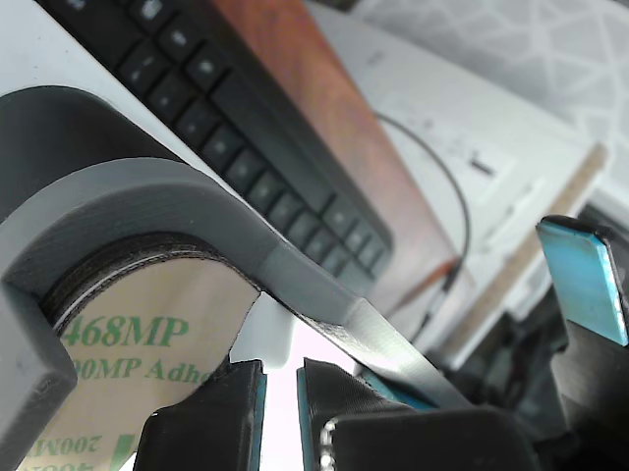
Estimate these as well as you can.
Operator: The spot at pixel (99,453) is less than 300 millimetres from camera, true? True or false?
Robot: True
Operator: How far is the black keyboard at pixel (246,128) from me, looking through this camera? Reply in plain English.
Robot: 531 millimetres.
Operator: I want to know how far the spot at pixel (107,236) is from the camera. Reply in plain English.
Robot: Approximately 99 millimetres.
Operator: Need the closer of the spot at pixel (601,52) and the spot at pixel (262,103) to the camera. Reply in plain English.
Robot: The closer one is the spot at pixel (262,103).
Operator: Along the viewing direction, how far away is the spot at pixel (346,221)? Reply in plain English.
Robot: 689 millimetres from the camera.
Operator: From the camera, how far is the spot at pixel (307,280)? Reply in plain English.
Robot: The depth is 119 millimetres.
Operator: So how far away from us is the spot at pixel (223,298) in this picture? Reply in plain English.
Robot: Somewhere near 112 millimetres.
